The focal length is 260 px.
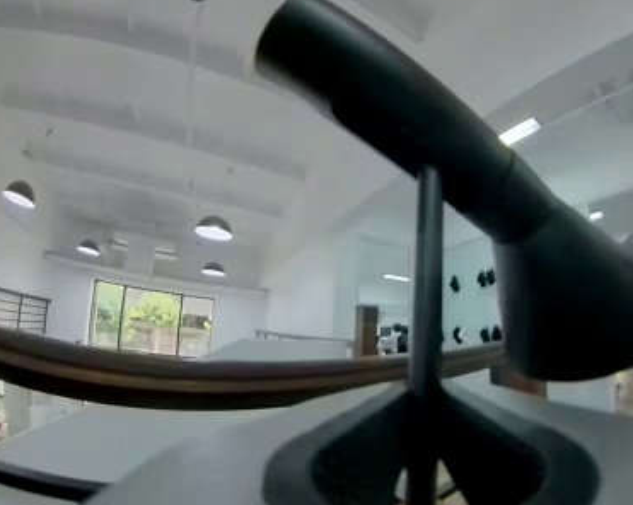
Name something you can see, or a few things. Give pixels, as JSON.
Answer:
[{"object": "thin upright stem", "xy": [427, 319]}]

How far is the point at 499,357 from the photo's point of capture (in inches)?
28.08

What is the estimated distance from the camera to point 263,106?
3465 mm

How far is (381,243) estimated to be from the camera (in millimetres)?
4197

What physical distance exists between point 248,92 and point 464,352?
12.467 feet

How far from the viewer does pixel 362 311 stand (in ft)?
6.792

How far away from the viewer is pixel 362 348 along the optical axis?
198.7 centimetres

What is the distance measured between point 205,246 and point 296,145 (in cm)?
392.7

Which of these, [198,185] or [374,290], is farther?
[198,185]

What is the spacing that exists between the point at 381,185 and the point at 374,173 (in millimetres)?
220

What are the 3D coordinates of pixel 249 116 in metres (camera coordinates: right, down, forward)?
(-1.048, -1.928, 3.670)

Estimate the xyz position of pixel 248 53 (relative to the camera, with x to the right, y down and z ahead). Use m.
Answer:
(-0.950, -2.275, 2.732)

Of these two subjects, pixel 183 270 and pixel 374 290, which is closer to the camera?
pixel 374 290

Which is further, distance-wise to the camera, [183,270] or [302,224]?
[183,270]

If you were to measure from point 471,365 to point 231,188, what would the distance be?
17.538 feet

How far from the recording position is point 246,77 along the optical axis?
3023 mm

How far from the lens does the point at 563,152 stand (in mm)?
2119

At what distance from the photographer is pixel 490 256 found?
306.2 centimetres
